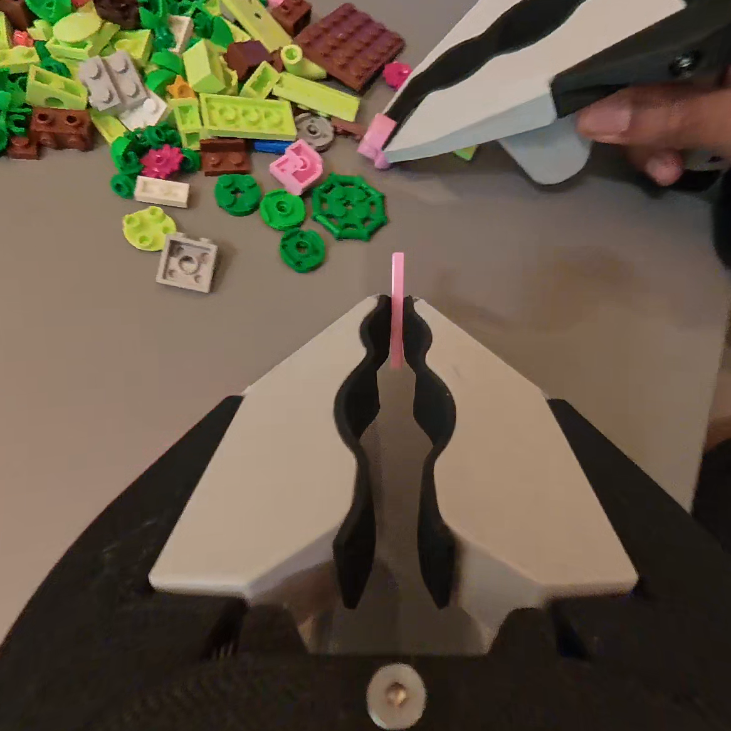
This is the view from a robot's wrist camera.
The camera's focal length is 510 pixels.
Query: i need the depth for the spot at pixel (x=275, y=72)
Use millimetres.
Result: 195 mm
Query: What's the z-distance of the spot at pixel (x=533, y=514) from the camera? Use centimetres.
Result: 7 cm
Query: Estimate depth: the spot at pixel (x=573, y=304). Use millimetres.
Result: 201 mm
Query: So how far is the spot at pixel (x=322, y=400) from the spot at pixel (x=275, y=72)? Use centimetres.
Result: 16 cm
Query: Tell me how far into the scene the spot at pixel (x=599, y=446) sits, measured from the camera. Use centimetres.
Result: 8 cm
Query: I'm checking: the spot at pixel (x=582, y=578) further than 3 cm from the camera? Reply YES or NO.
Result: YES
